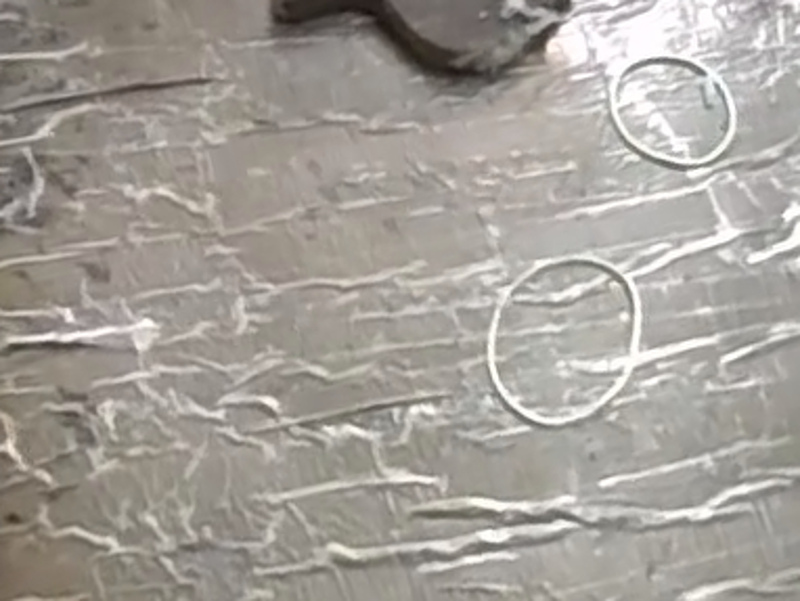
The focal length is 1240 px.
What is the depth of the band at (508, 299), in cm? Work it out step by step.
Opposite edges: (563, 256), (563, 428)
Actual span ~ 5.5 cm
Span in pixels = 428 - 256 = 172 px
Depth = focal length * actual span / span in pixels = 1240 * 5.5 / 172 = 39.7 cm
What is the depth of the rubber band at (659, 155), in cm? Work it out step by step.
Opposite edges: (607, 112), (737, 112)
Actual span ~ 4.6 cm
Span in pixels = 737 - 607 = 130 px
Depth = focal length * actual span / span in pixels = 1240 * 4.6 / 130 = 43.9 cm
